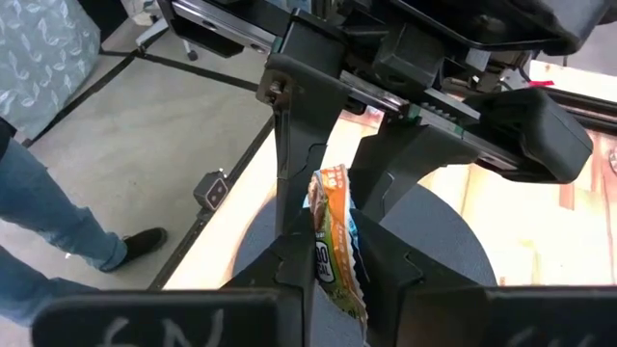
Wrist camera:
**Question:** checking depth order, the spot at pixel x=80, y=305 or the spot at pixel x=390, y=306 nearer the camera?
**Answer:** The spot at pixel x=80, y=305.

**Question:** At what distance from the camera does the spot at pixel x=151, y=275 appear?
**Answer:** ~1254 millimetres.

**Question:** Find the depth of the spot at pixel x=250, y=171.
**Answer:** ~575 millimetres.

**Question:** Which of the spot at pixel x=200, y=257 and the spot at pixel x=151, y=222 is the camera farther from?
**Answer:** The spot at pixel x=151, y=222.

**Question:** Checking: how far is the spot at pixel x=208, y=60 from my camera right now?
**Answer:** ~2121 millimetres.

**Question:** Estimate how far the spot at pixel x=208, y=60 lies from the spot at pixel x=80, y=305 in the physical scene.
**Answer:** ~2314 millimetres.

